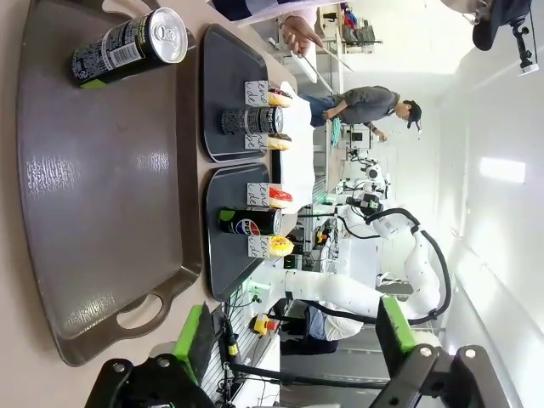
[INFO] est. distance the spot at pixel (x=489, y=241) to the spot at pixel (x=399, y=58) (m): 2.54
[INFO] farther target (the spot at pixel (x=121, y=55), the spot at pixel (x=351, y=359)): spot at pixel (x=351, y=359)
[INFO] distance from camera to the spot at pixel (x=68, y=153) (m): 0.26
